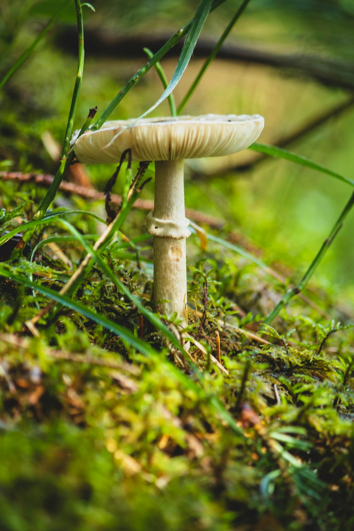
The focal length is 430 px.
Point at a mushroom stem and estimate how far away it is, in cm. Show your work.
Position in the image: (170, 239)
Edge pixels: (168, 161), (182, 326)
Span in pixels = sqrt((182 - 168)^2 + (326 - 161)^2) = 166 px
Real span ≈ 7.7 cm
Depth = focal length * real span / span in pixels = 430 * 7.7 / 166 = 19.9 cm
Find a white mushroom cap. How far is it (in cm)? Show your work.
Position in the image: (169, 138)
Edge pixels: (74, 147), (261, 128)
Span in pixels = sqrt((261 - 74)^2 + (147 - 128)^2) = 188 px
Real span ≈ 7.4 cm
Depth = focal length * real span / span in pixels = 430 * 7.4 / 188 = 16.9 cm
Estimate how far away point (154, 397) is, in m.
0.14
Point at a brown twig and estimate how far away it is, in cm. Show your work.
Position in the image: (205, 306)
Edge pixels: (199, 333), (206, 282)
Span in pixels = sqrt((206 - 199)^2 + (333 - 282)^2) = 51 px
Real span ≈ 2.5 cm
Depth = focal length * real span / span in pixels = 430 * 2.5 / 51 = 21.1 cm
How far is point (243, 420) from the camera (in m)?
0.15
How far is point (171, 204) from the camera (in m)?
0.20
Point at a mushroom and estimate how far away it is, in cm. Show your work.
Position in the image: (169, 181)
Edge pixels: (163, 312), (172, 117)
Span in pixels = sqrt((172 - 163)^2 + (312 - 117)^2) = 195 px
Real span ≈ 8.2 cm
Depth = focal length * real span / span in pixels = 430 * 8.2 / 195 = 18.1 cm
